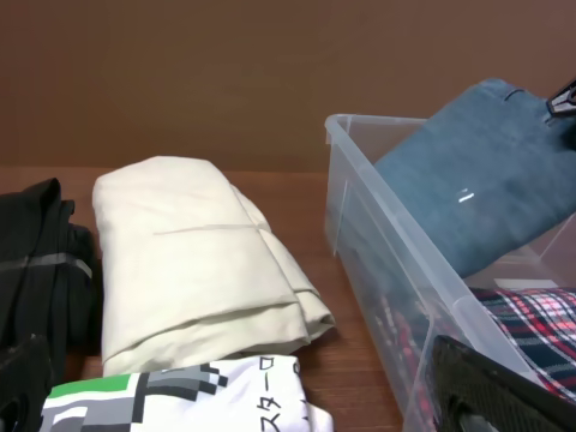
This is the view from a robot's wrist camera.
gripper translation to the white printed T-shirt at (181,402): 1.4 inches to the left / 5.1 inches down / 3.5 inches forward
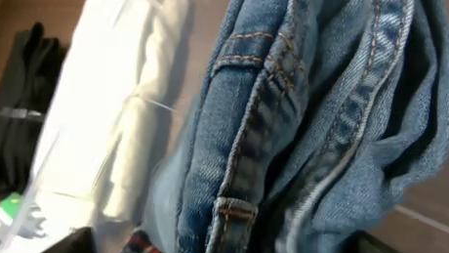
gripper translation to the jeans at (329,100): 1.1 inches to the right / 1.6 inches up / 0.5 inches forward
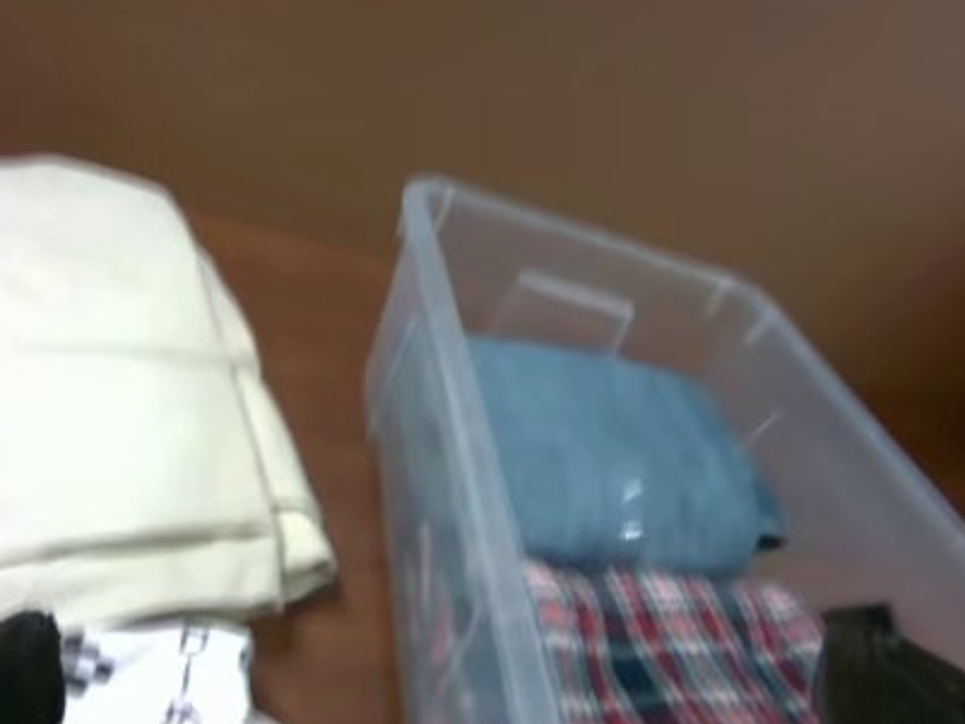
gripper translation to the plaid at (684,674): 4.3 inches to the right / 8.0 inches down / 7.2 inches forward
